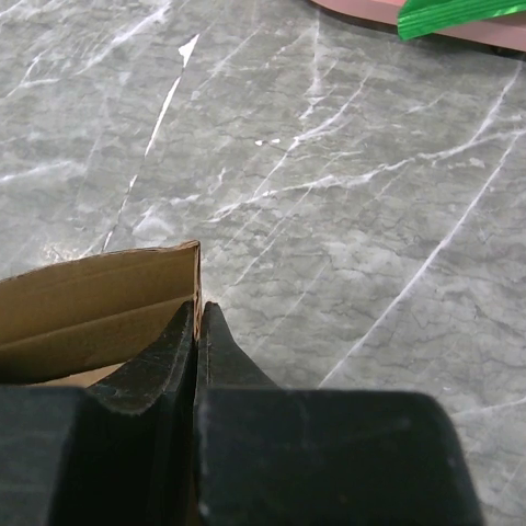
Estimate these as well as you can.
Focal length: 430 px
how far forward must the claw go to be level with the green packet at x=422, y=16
The green packet at x=422, y=16: 18 centimetres.
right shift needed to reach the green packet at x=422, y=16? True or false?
True
